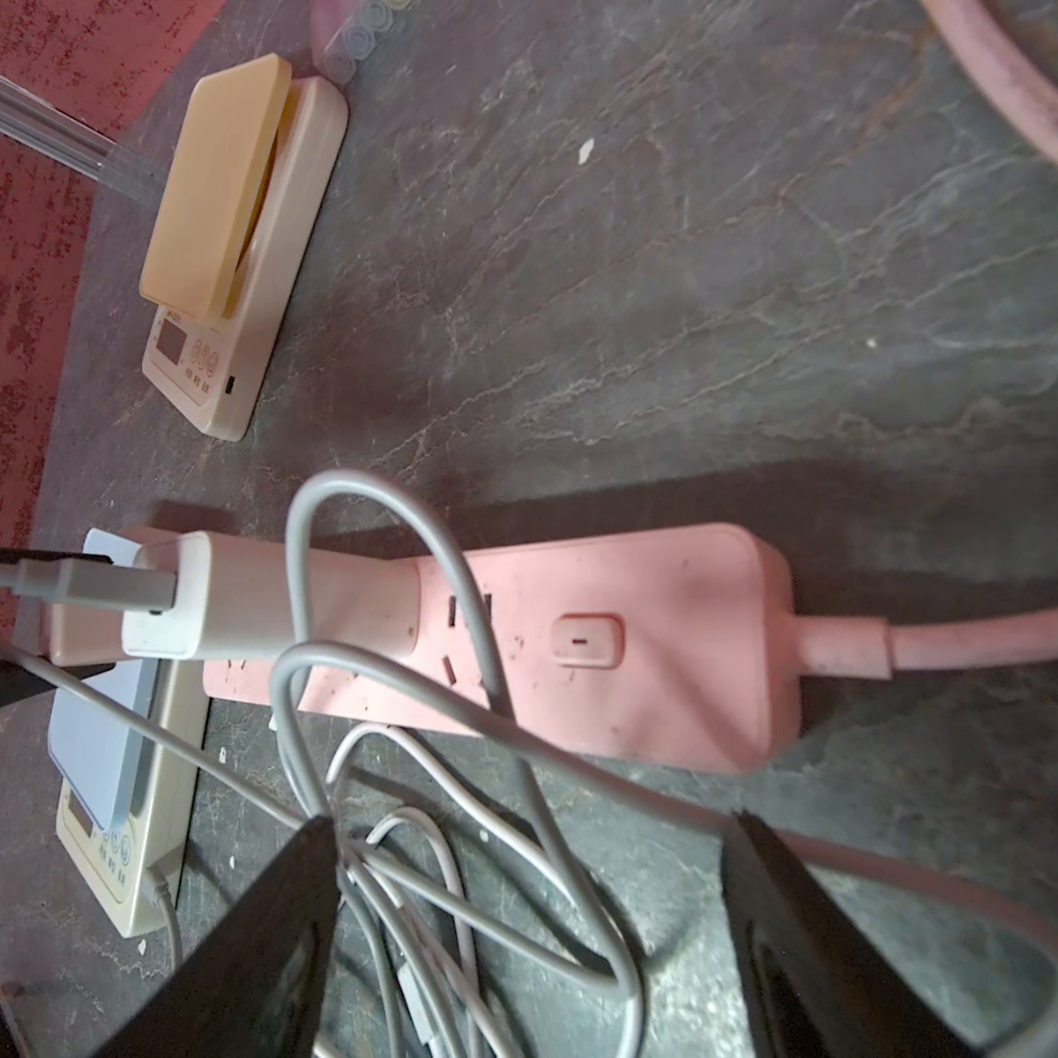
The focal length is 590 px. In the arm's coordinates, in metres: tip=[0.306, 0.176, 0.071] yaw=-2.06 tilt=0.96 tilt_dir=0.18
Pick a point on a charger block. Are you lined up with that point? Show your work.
Charger block: at (111, 853)
Going straight down, the gripper lands at: (692, 802)
Gap right in the image ≈ -0.303 m
Gap up in the image ≈ -0.058 m
Image right, in the arm's axes = (cos(yaw), sin(yaw)) = (cos(-2.06), sin(-2.06)) = (-0.470, -0.883)
Image up, in the arm's axes = (-sin(yaw), cos(yaw)) = (0.883, -0.470)
Move = gap right × image right + gap up × image up = -0.303 × (-0.470, -0.883) + (-0.058) × (0.883, -0.470) = (0.091, 0.295) m
New position = tip + move = (0.306, 0.176) + (0.091, 0.295) = (0.397, 0.471) m
Distance to move = √(0.091² + 0.295²) = 0.309 m
Lined up (within 0.02 m)? 0.309 ≥ 0.02, so no
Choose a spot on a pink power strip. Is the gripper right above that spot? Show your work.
Pink power strip: at (640, 626)
Going straight down, the gripper lands at: (692, 802)
Gap right in the image ≈ 0.004 m
Gap up in the image ≈ 0.036 m
Image right, in the arm's axes = (cos(yaw), sin(yaw)) = (cos(-2.06), sin(-2.06)) = (-0.470, -0.883)
Image up, in the arm's axes = (-sin(yaw), cos(yaw)) = (0.883, -0.470)
Move = gap right × image right + gap up × image up = 0.004 × (-0.470, -0.883) + 0.036 × (0.883, -0.470) = (0.030, -0.020) m
New position = tip + move = (0.306, 0.176) + (0.030, -0.020) = (0.336, 0.156) m
Distance to move = √(0.030² + (-0.020)²) = 0.036 m
Lined up (within 0.02 m)? 0.036 ≥ 0.02, so no
